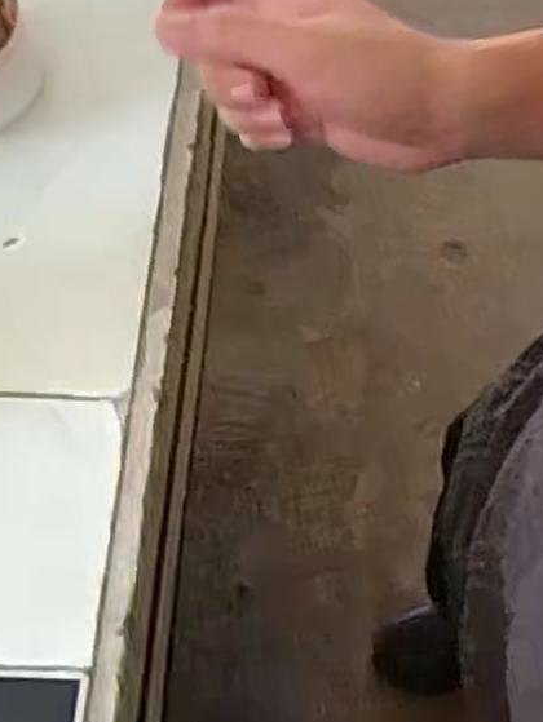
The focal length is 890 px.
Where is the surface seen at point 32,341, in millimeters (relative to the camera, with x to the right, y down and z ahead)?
(-99, -10, 380)

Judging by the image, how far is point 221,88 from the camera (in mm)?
357

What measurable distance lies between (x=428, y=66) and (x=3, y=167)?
0.669 ft

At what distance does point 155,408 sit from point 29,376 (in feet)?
0.18

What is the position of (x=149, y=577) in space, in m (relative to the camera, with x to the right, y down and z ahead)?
(-0.045, 0.079, 0.350)

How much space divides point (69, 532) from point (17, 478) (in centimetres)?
3.0

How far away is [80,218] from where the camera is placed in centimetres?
39.9

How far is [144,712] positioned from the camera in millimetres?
337

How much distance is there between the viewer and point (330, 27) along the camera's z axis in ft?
1.07

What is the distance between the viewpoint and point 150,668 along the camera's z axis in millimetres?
342

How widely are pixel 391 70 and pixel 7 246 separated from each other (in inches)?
7.26

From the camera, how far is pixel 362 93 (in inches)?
12.98

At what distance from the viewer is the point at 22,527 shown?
0.35m

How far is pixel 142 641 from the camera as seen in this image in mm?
342

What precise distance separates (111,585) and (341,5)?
0.24 metres

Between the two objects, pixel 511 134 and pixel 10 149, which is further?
pixel 10 149

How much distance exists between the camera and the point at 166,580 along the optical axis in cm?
35.5

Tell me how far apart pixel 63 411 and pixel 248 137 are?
139mm

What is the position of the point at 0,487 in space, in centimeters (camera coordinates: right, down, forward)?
(-10.3, 4.7, 35.7)
